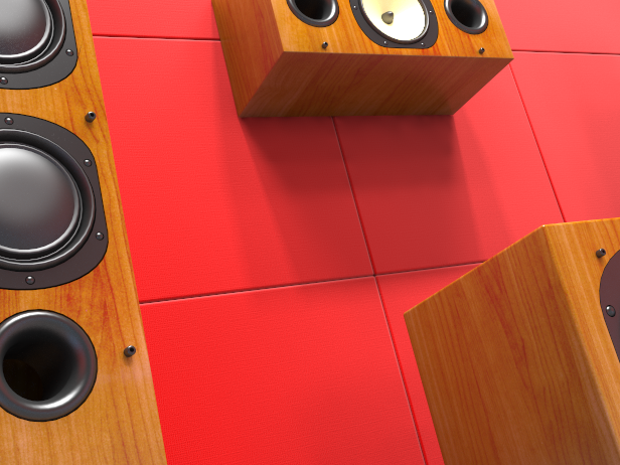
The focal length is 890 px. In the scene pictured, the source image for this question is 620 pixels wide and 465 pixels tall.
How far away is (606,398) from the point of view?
97 centimetres

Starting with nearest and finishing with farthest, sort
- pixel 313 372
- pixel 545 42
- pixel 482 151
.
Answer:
pixel 313 372 < pixel 482 151 < pixel 545 42

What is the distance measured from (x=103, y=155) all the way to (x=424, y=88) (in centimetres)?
92

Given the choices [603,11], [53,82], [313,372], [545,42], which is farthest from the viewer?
[603,11]

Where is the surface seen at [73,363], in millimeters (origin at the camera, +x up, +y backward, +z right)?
(-119, -841, -214)

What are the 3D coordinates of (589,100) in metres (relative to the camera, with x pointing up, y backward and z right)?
(0.32, -2.08, 0.67)

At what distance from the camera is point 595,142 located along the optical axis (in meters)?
2.03

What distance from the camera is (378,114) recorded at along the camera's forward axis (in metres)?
1.79

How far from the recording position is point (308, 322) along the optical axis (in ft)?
5.12

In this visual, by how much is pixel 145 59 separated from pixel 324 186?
15.7 inches

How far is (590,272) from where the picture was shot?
1036 millimetres

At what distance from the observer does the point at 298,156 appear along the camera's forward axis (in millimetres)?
1685

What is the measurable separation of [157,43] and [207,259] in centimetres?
42

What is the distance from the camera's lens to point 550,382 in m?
1.05

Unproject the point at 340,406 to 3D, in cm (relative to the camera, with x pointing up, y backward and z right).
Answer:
(-29, -153, 5)

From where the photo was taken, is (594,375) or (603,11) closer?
(594,375)

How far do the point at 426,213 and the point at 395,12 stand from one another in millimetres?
397

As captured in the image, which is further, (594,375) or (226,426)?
(226,426)

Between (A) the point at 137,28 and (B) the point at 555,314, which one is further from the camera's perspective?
(A) the point at 137,28

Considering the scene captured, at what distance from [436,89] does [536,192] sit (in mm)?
349

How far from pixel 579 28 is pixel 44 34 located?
1.57 meters

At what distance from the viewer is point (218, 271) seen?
1532 mm

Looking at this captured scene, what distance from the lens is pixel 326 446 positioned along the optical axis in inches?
58.7
